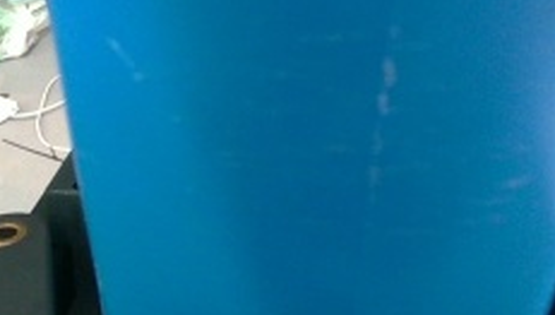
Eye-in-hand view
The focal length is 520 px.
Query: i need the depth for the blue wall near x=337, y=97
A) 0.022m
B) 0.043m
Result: B) 0.043m
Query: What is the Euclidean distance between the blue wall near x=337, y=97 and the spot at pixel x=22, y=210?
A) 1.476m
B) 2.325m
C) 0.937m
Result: A) 1.476m
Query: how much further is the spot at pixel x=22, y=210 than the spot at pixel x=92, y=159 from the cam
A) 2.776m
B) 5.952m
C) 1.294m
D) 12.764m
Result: C) 1.294m
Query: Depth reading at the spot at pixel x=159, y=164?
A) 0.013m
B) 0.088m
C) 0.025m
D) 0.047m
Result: D) 0.047m
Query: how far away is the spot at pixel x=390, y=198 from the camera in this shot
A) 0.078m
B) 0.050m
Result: B) 0.050m
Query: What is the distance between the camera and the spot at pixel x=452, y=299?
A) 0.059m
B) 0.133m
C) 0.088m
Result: A) 0.059m
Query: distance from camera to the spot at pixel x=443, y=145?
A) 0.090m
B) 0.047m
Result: B) 0.047m
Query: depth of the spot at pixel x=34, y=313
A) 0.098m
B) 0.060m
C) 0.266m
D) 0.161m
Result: B) 0.060m
